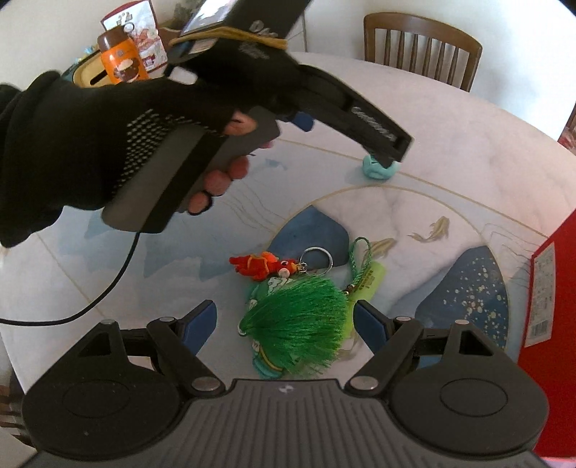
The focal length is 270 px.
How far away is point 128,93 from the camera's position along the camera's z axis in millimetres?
105

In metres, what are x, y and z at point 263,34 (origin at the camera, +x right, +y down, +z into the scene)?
(-0.010, -0.099, 0.101)

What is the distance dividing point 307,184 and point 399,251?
121 millimetres

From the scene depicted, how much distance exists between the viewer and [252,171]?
30.7 centimetres

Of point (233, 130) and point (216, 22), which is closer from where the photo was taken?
point (216, 22)

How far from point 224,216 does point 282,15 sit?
0.21 meters

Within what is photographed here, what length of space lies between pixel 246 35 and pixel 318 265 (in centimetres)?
18.9

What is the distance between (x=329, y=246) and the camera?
24.6 centimetres

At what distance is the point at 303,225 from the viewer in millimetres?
261

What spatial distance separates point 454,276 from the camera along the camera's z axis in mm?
213

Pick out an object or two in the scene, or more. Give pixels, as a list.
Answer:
- teal sharpener (380, 170)

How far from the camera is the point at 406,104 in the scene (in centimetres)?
35.3

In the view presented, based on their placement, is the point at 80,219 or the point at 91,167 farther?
the point at 80,219

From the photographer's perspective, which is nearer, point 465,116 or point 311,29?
point 465,116

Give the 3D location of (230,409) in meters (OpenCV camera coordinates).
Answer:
(-0.012, 0.035, 0.048)

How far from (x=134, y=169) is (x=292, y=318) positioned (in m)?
0.13

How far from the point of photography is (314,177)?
291 mm

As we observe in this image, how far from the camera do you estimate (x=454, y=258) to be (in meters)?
0.22
